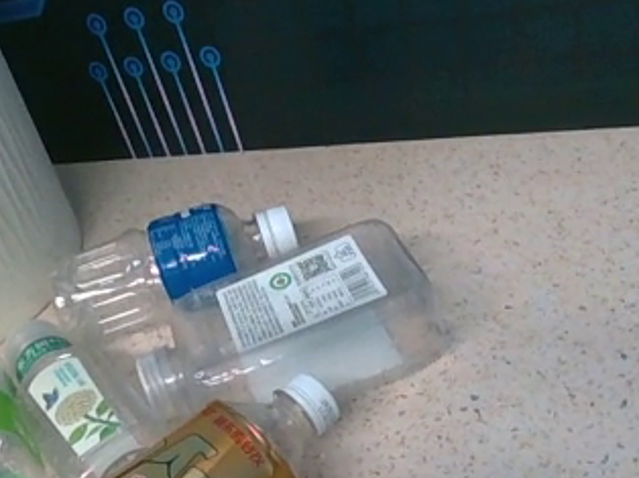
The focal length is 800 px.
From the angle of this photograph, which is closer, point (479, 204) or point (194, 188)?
point (479, 204)

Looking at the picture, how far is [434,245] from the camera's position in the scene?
524 millimetres

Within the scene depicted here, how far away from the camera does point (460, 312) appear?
46.9 centimetres

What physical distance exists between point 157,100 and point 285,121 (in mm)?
114

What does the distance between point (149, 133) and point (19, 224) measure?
0.191m

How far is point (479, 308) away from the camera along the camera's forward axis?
46.7 cm

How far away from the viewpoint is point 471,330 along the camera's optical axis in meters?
0.455

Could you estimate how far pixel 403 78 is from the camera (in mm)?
605

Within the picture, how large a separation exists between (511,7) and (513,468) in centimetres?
31.5

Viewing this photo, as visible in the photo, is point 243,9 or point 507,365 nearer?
point 507,365

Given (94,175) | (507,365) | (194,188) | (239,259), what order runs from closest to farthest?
1. (507,365)
2. (239,259)
3. (194,188)
4. (94,175)

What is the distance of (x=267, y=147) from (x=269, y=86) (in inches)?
2.21

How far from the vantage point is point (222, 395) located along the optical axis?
0.400 meters

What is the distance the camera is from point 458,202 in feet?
1.820

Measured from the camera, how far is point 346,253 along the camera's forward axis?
0.452 meters

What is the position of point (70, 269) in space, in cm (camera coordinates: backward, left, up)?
(-49.5, 15.7, -1.9)

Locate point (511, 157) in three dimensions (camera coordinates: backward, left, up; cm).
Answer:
(-58.3, -13.4, 5.6)

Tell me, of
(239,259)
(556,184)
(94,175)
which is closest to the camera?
(239,259)

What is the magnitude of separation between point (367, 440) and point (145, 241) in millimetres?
194

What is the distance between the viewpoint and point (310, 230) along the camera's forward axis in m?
0.572

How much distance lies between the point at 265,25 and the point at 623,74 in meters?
0.252

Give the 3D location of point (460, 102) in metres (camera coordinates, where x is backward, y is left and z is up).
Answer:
(-0.603, -0.101, 0.097)

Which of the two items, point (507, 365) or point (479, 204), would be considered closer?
point (507, 365)
